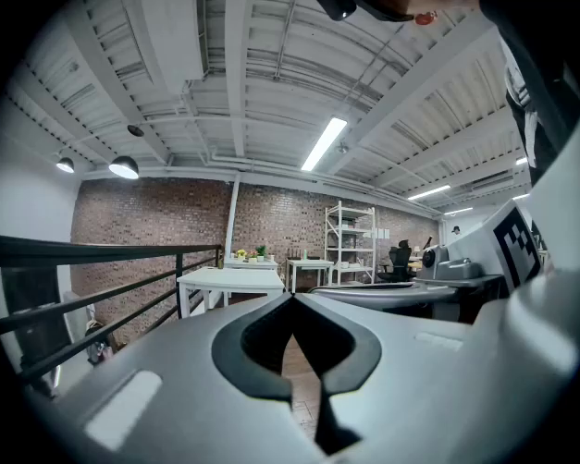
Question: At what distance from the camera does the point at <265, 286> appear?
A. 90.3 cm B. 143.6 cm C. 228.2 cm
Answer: A

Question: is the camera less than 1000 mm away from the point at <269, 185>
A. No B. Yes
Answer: A

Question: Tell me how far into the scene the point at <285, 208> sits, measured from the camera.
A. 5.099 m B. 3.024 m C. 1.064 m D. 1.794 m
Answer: B

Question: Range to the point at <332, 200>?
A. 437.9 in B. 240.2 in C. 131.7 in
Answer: C

